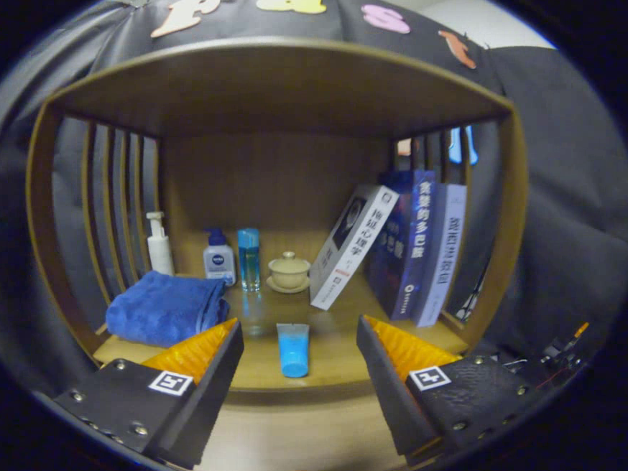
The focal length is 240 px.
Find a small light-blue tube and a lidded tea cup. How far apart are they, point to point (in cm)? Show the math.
Small light-blue tube: pixel (293, 352), depth ≈ 23.4 cm
Lidded tea cup: pixel (289, 272), depth ≈ 41.5 cm
Offset in the image plane ≈ 7.5 cm
Depth offset = 41.5 - 23.4 = 18.1 cm
Straight-line distance = √(offset in the image plane² + depth offset²) = √(7.5² + 18.1²) = 19.6 cm
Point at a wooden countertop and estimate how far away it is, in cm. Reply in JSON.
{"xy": [338, 356], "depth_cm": 26.1}
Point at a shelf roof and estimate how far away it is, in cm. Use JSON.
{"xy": [281, 83], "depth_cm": 21.8}
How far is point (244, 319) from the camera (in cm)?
34.6
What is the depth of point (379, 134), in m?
0.43
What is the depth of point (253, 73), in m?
0.19
